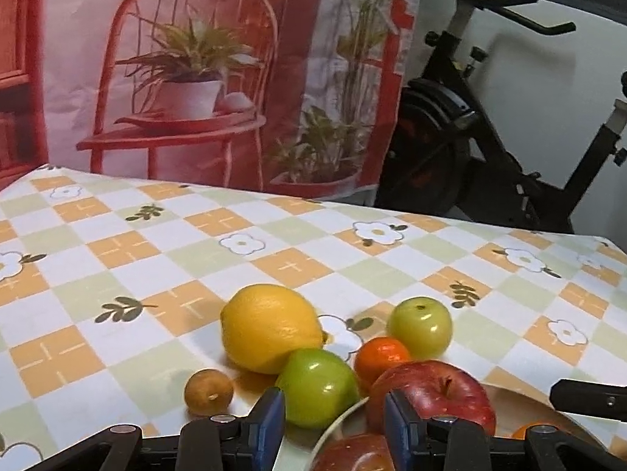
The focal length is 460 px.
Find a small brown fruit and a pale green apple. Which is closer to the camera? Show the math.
Small brown fruit: at (209, 393), depth ≈ 24.4 cm
Pale green apple: at (420, 326), depth ≈ 30.9 cm
Comparison: 24.4 < 30.9
Answer: small brown fruit
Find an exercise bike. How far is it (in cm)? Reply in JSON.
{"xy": [485, 138], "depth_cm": 129.5}
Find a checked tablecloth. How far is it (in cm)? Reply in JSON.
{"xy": [110, 270], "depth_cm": 36.3}
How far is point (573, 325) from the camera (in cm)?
40.7
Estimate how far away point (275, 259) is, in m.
0.424
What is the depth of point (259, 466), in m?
0.103
